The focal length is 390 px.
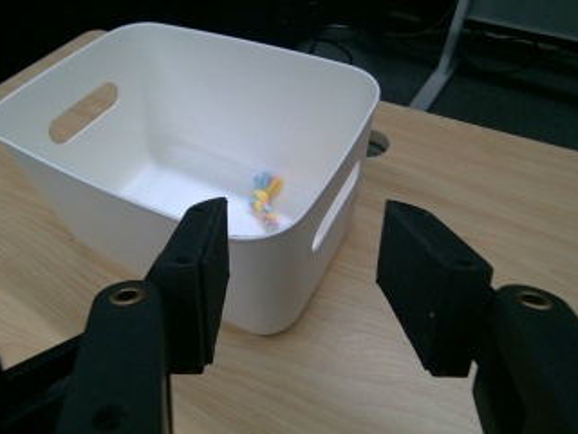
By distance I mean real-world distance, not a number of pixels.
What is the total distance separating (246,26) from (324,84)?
1525 mm

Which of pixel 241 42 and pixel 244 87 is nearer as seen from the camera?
pixel 241 42

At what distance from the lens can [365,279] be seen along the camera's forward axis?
35.0 centimetres

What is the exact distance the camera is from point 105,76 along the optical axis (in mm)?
359

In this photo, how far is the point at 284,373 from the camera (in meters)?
0.300

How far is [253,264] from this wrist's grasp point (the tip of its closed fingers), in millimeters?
110

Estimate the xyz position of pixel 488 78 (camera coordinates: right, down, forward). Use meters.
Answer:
(0.821, -0.569, 1.644)

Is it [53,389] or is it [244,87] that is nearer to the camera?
[53,389]

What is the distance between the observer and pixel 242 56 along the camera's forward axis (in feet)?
1.116

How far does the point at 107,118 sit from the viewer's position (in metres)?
0.376

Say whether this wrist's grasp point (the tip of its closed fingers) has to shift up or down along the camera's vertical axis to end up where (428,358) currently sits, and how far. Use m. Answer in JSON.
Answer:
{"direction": "down", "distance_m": 0.022}

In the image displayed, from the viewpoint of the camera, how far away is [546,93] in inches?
61.88

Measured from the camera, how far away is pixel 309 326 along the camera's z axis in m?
0.324

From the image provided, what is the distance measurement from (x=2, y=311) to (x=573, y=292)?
49.6 centimetres

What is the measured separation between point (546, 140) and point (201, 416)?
60.55 inches

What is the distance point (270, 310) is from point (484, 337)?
0.675 feet

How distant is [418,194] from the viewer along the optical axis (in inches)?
16.20

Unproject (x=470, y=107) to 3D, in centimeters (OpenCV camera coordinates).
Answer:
(69.2, -41.8, 152.5)

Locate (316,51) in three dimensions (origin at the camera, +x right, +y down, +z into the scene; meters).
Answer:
(0.128, -0.766, 1.823)

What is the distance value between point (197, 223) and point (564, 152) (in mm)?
485

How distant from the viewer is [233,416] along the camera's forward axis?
282 mm

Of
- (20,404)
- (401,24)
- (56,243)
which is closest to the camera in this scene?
(20,404)

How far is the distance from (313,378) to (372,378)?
0.146ft

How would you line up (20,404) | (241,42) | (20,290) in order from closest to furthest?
(20,404) < (241,42) < (20,290)

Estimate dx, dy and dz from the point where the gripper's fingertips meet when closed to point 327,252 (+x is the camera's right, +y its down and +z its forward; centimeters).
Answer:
(2.6, 2.1, 20.0)

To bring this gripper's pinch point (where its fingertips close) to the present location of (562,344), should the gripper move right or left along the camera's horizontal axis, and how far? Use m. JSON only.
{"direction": "right", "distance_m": 0.037}

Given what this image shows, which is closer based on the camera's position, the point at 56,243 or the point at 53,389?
the point at 53,389
